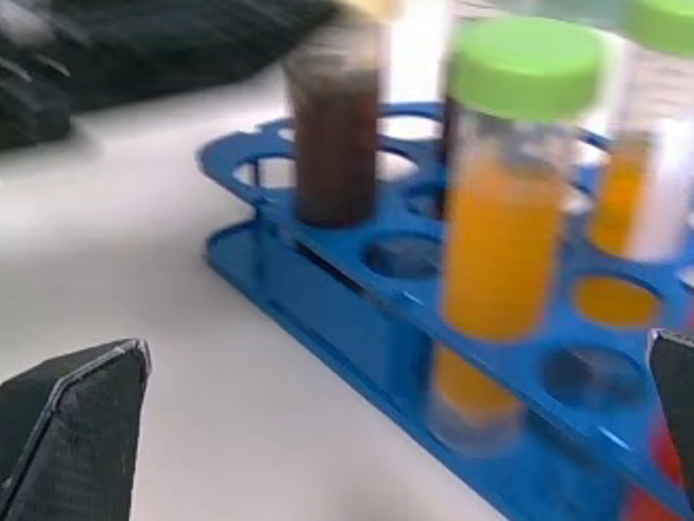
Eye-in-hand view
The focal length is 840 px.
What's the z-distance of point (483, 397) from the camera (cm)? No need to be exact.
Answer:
22 centimeters
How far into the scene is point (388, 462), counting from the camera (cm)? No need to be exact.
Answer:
24 centimeters
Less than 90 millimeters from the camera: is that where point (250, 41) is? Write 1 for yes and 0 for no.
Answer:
0
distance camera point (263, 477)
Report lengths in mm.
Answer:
230 millimeters
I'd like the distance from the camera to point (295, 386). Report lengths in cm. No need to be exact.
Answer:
26 centimeters
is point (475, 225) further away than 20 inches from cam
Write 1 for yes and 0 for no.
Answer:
0
